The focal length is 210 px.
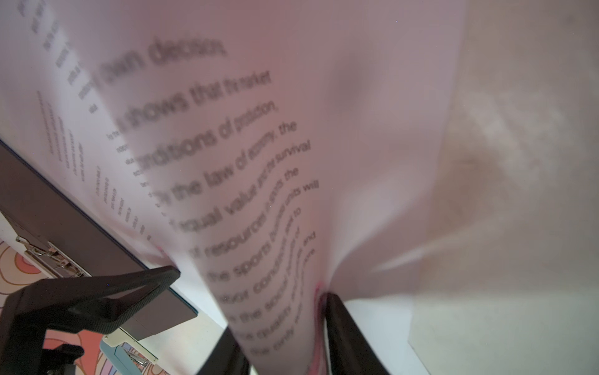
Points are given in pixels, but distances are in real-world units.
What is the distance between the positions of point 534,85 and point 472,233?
0.037 meters

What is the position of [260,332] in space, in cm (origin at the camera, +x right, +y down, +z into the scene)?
(-0.8, 4.1, 6.3)

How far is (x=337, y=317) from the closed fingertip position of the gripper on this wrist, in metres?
0.027

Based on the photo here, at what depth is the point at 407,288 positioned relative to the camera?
0.081m

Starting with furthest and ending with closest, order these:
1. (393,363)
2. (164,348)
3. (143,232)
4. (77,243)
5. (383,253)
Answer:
(164,348) → (77,243) → (143,232) → (393,363) → (383,253)

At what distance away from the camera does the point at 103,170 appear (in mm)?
127

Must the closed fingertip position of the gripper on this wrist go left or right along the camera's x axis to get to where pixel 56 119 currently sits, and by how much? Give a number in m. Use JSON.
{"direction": "left", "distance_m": 0.127}

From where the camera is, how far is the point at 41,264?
320 mm

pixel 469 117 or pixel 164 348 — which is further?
pixel 164 348

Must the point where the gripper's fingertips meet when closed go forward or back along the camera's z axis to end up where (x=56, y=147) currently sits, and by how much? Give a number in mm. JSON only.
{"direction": "forward", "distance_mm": 41}

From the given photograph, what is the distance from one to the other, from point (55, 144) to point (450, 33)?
205 mm

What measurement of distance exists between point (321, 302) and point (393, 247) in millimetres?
38

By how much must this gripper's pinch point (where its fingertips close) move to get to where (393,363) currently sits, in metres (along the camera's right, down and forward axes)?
(0.057, 0.039, 0.018)

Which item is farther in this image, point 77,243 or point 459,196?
point 77,243

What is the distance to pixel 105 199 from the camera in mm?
154

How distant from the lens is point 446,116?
0.049m

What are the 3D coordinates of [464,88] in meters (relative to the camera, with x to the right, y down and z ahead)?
(0.038, -0.020, 0.045)

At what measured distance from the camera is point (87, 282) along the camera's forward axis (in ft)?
0.490

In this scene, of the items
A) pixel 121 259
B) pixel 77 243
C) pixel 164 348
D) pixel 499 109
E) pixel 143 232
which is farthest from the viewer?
pixel 164 348

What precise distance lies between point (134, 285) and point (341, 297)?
0.151 meters

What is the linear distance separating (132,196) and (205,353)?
269 millimetres

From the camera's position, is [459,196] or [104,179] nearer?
[459,196]

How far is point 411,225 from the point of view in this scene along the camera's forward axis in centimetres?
6.8

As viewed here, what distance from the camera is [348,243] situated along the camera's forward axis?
0.083 metres

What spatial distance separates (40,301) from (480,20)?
238mm

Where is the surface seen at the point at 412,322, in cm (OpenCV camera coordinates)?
(5.3, 5.5, 9.0)

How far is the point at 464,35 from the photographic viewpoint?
41 millimetres
